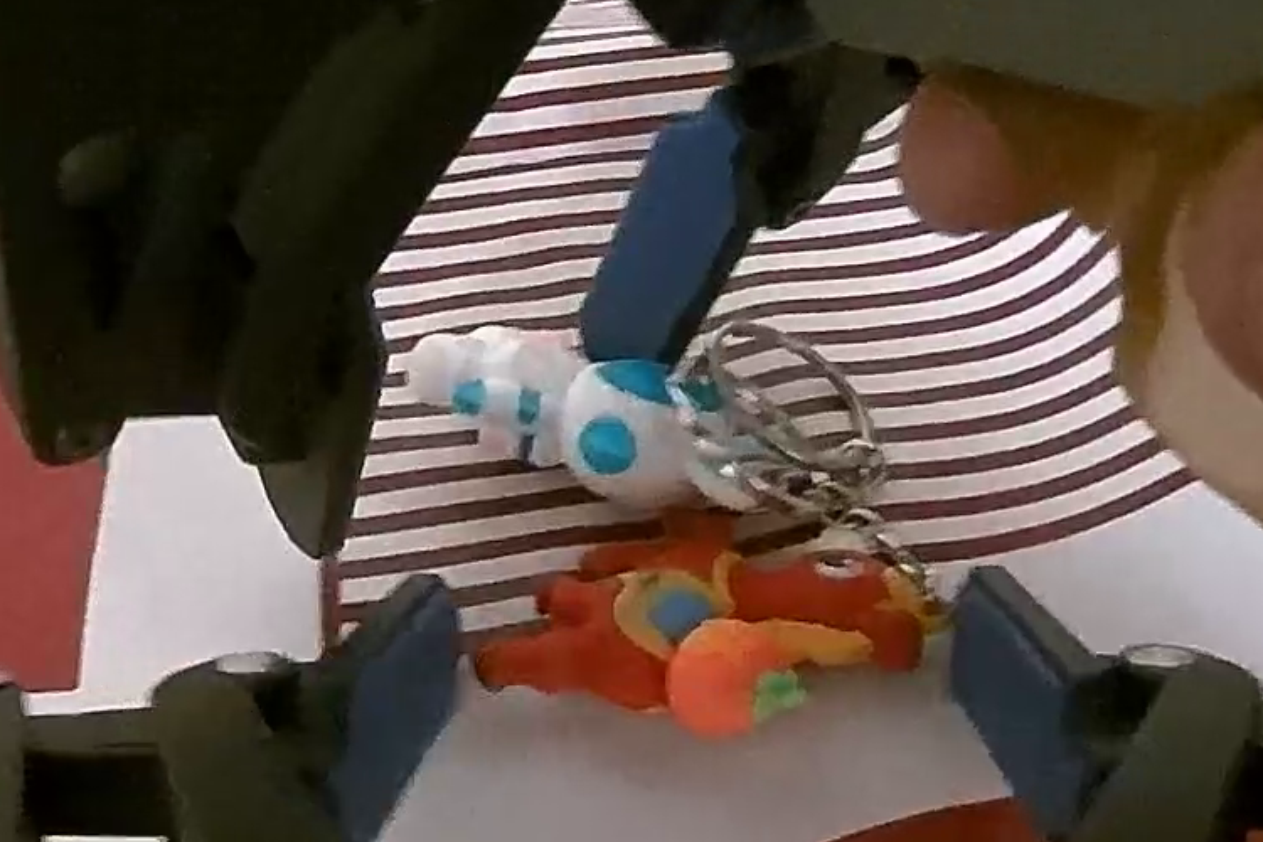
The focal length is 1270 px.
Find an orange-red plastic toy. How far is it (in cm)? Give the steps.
Position in the image: (677, 623)
Opposite edges: (546, 586), (912, 668)
Size in the image = sqrt((912 - 546)^2 + (668 - 586)^2) = 375 px
Physical size ≈ 4.9 cm
Depth = focal length * physical size / size in the image = 1270 * 4.9 / 375 = 16.6 cm
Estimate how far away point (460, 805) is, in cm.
14.9
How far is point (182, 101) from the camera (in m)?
0.087
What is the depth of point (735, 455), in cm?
17.5
